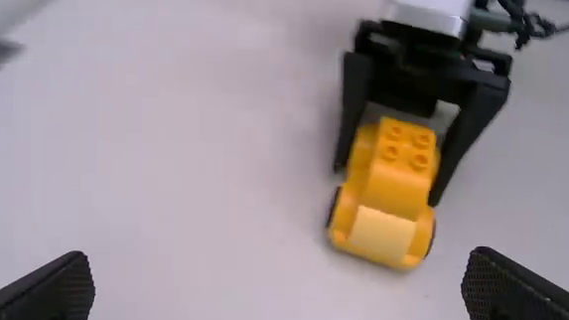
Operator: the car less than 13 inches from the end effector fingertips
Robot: yep
